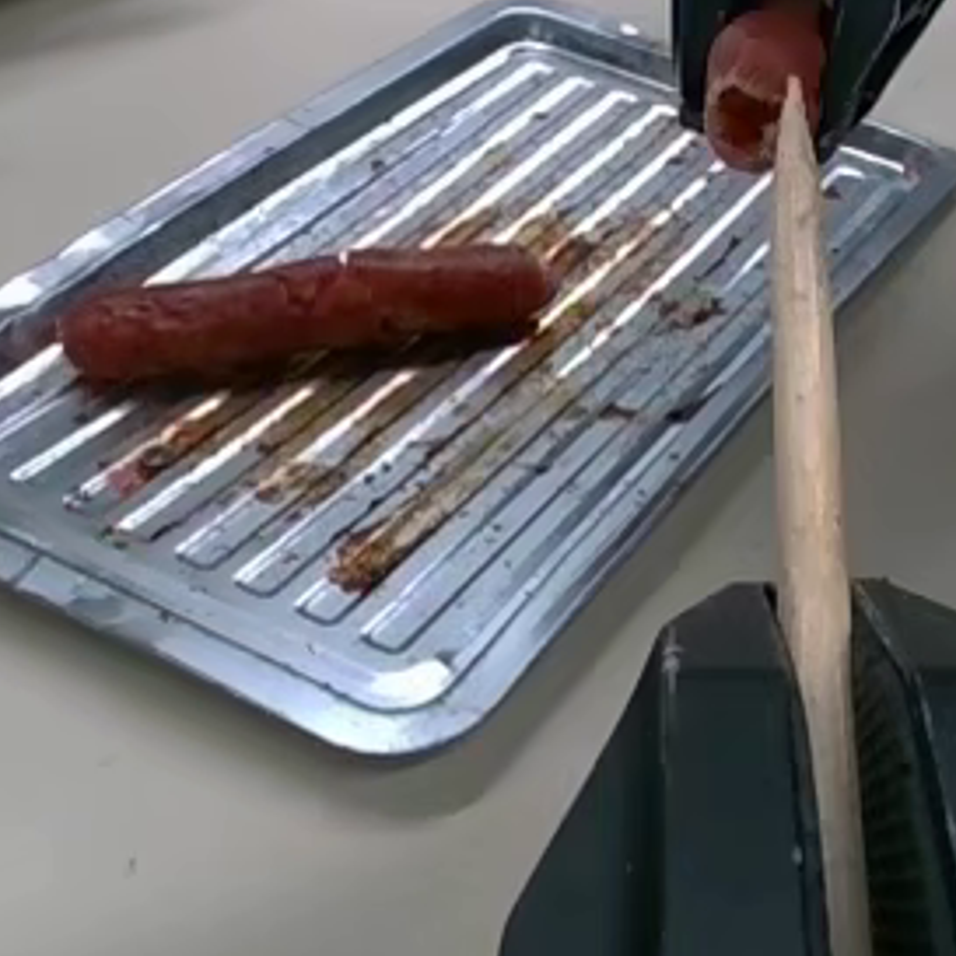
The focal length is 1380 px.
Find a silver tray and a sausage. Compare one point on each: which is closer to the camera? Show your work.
Silver tray: at (351, 548), depth ≈ 24.0 cm
Sausage: at (369, 295), depth ≈ 27.3 cm
Comparison: 24.0 < 27.3
Closer to the camera: silver tray
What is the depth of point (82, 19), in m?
0.413
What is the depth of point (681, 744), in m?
0.072
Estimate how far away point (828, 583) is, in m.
0.096
